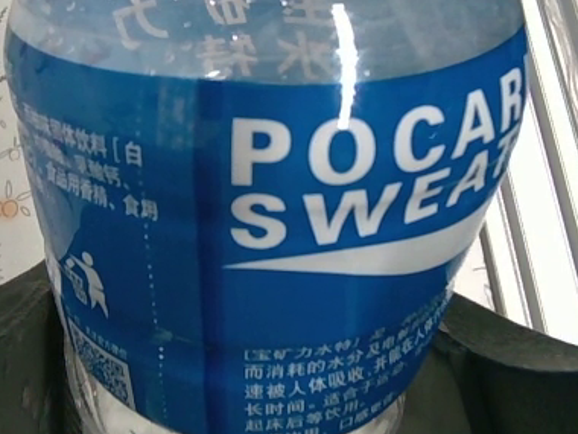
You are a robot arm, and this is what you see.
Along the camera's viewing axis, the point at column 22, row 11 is 0.062 m out.
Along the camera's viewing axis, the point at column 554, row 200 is 0.339 m out.
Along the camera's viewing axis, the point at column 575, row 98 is 0.348 m out.
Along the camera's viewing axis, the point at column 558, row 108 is 0.347 m out.
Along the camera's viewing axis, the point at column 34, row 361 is 0.084 m out.
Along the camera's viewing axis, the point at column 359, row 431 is 0.077 m out.
